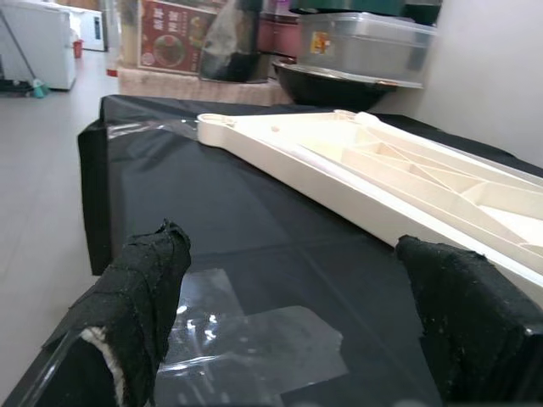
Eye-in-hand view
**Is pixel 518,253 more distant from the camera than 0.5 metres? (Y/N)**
N

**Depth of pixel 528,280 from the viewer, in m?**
0.241 metres

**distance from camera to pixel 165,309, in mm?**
81 millimetres

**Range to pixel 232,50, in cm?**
104.9 centimetres

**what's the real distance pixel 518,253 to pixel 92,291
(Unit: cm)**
31.8 centimetres

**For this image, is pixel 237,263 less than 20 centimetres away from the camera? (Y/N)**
N

